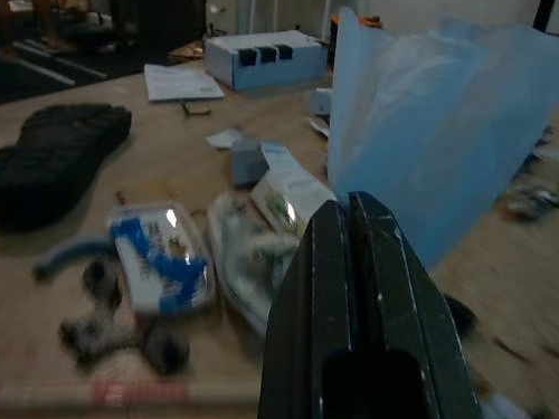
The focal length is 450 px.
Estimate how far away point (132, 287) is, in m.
0.27
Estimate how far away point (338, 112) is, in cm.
12.9
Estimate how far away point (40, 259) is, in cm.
30.8
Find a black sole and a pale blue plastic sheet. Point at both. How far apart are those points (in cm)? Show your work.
Black sole: at (32, 182), depth: about 33.7 cm
Pale blue plastic sheet: at (442, 110), depth: about 12.2 cm
Gap across the image: about 24.7 cm
Depth gap = 33.7 - 12.2 = 21.5 cm
Distance = sqrt(gap across the image^2 + depth gap^2) = sqrt(24.7^2 + 21.5^2) = 32.7 cm
